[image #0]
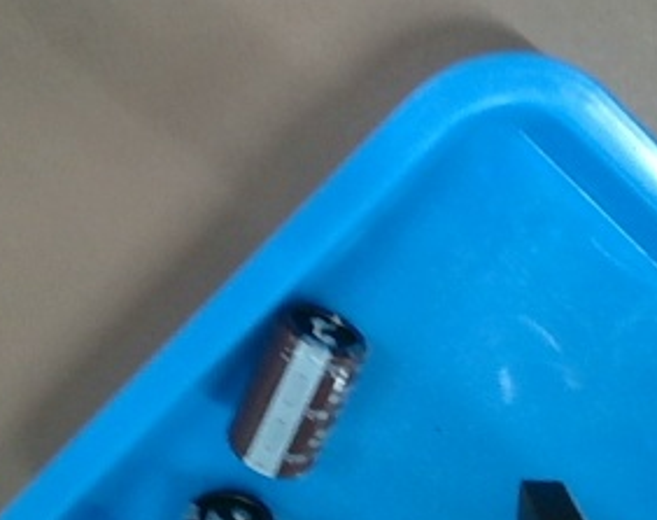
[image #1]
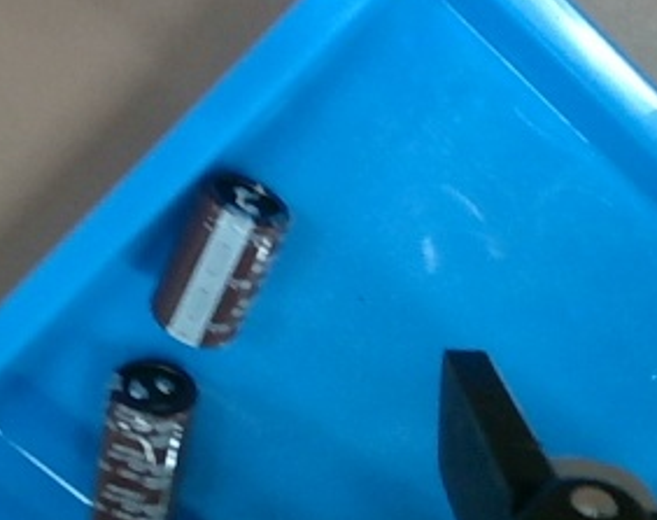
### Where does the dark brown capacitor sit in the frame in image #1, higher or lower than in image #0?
higher

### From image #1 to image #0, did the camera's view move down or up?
up

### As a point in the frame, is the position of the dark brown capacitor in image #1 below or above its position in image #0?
above

